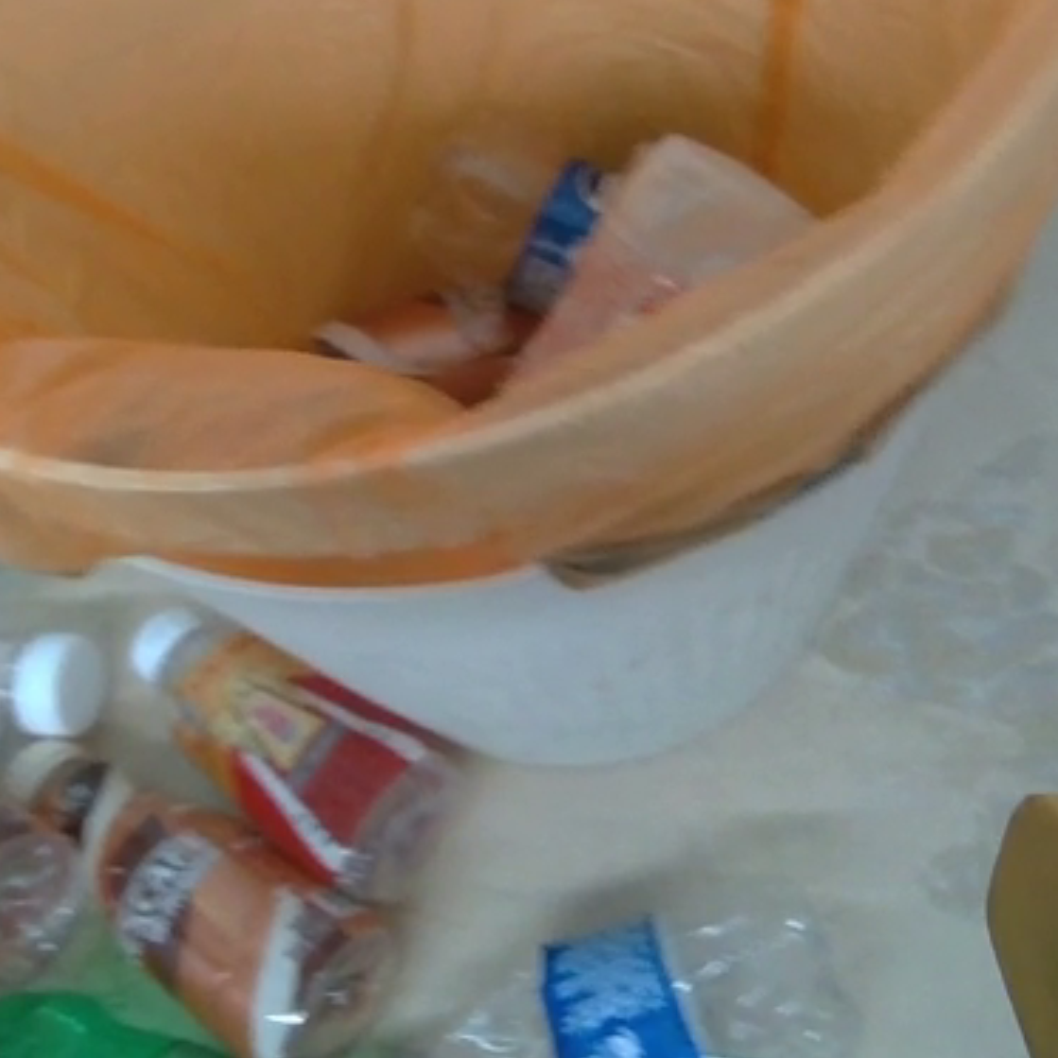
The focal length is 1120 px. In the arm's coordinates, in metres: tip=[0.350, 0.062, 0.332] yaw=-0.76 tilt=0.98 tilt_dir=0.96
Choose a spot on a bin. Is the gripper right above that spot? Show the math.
Bin: at (378, 480)
Where the gripper would land: (651, 990)
Offset right in the picture ≈ -0.012 m
Offset up in the picture ≈ 0.048 m
Picture right, in the arm's axes = (cos(yaw), sin(yaw)) = (cos(-0.76), sin(-0.76)) = (0.725, -0.689)
Picture up, in the arm's axes = (-sin(yaw), cos(yaw)) = (0.689, 0.725)
Move = offset right · picture right + offset up · picture up = -0.012 · (0.725, -0.689) + 0.048 · (0.689, 0.725) = (0.024, 0.043) m
New position = tip + move = (0.350, 0.062) + (0.024, 0.043) = (0.374, 0.105) m
Distance to move = √(0.024² + 0.043²) = 0.049 m
Lined up (within 0.02 m)? 0.049 ≥ 0.02, so no
